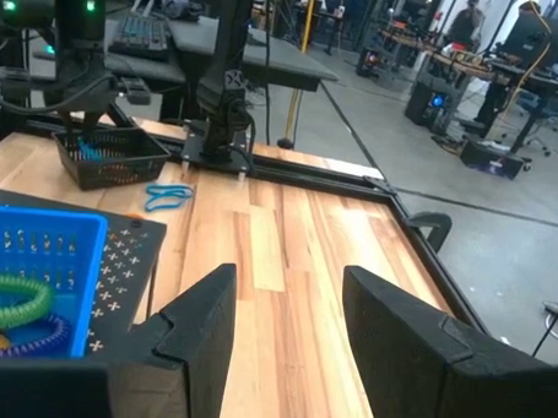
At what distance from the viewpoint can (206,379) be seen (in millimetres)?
69

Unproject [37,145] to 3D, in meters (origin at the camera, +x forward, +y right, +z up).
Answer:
(0.666, -0.418, 0.110)

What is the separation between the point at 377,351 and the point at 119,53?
1149mm

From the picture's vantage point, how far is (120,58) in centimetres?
101.3

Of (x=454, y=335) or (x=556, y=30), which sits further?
(x=556, y=30)

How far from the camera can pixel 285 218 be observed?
68.1 cm

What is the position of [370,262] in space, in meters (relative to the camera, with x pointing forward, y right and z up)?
(0.637, 0.145, -0.086)

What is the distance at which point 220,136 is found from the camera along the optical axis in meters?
0.740

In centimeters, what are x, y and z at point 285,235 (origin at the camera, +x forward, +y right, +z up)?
(63.6, 0.9, -4.3)

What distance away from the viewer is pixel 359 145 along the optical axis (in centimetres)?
373.0

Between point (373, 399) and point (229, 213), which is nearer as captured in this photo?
point (373, 399)

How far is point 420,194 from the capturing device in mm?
3262

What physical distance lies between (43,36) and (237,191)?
0.373 meters

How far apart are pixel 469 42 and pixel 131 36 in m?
4.965

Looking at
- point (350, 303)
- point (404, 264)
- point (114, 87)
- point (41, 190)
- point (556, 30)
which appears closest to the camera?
point (350, 303)

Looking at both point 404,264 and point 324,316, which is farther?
point 404,264

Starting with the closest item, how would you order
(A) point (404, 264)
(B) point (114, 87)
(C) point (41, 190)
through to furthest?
1. (B) point (114, 87)
2. (C) point (41, 190)
3. (A) point (404, 264)

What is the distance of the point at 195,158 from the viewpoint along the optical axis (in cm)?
73.2

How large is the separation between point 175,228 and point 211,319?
20.53 inches

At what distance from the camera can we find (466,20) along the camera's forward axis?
4917 mm

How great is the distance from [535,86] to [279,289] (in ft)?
14.376

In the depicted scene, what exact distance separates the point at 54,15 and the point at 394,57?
19.602 ft

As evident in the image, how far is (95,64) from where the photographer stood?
1.589ft
